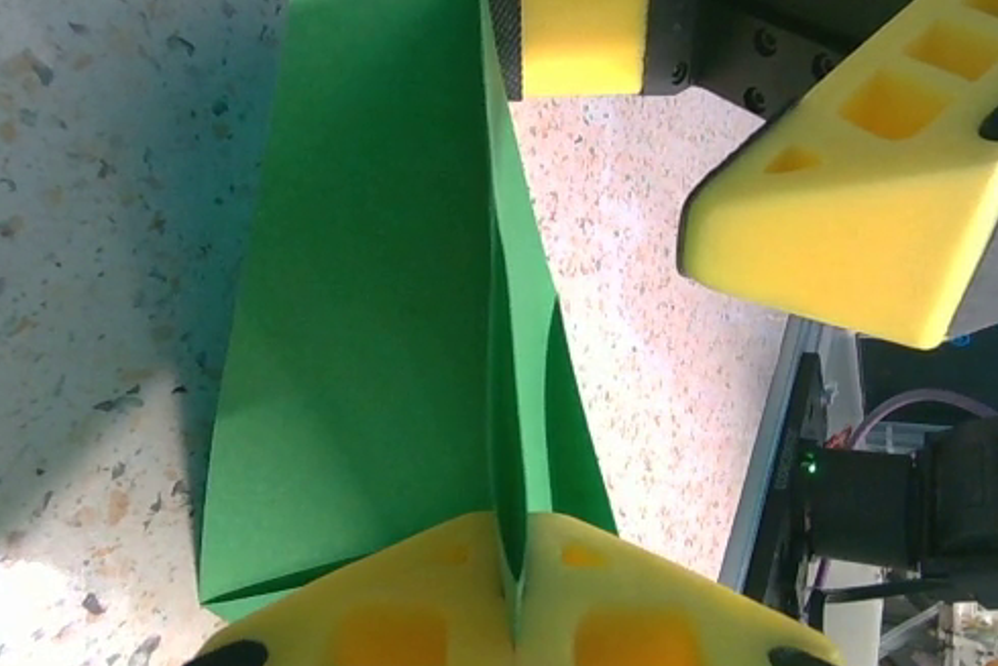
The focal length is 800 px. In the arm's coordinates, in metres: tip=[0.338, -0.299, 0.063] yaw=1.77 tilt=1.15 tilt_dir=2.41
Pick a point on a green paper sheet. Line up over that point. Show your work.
Green paper sheet: pixel (398, 392)
Going straight down, the gripper lands at: (257, 517)
Offset right in the image ~ 0.011 m
Offset up in the image ~ 0.018 m
Image right, in the arm's axes = (cos(yaw), sin(yaw)) = (cos(1.77), sin(1.77)) = (-0.198, 0.980)
Image up, in the arm's axes = (-sin(yaw), cos(yaw)) = (-0.980, -0.198)
Move = offset right * image right + offset up * image up = 0.011 * (-0.198, 0.980) + 0.018 * (-0.980, -0.198) = (-0.020, 0.007) m
Target = tip + move = (0.338, -0.299) + (-0.020, 0.007) = (0.318, -0.292) m
Distance to move = sqrt((-0.020)**2 + 0.007**2) = 0.021 m
Lined up already (within 0.02 m)? 0.021 >= 0.02, so no
